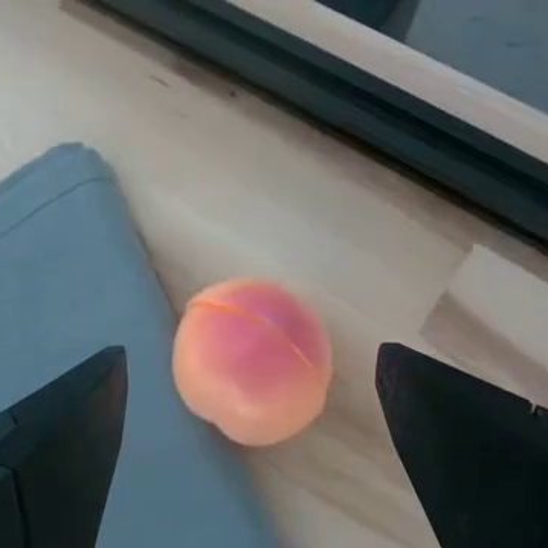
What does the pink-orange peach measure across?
2.1 inches

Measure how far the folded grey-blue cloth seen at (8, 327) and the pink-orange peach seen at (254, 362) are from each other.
4.1 inches

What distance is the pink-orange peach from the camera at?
5.8 inches

